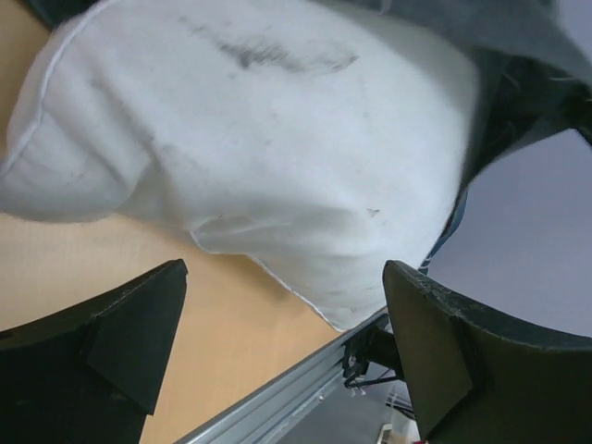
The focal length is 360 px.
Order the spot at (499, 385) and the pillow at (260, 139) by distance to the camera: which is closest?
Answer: The spot at (499, 385) is closer.
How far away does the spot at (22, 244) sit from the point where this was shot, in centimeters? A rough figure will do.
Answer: The depth is 17 centimeters.
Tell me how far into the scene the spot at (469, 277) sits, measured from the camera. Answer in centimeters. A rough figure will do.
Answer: Maybe 87 centimeters.
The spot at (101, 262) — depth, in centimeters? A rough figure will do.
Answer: 21 centimeters.
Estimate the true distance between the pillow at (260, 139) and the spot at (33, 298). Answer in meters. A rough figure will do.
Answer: ~0.14 meters
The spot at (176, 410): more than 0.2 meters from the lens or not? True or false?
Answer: true
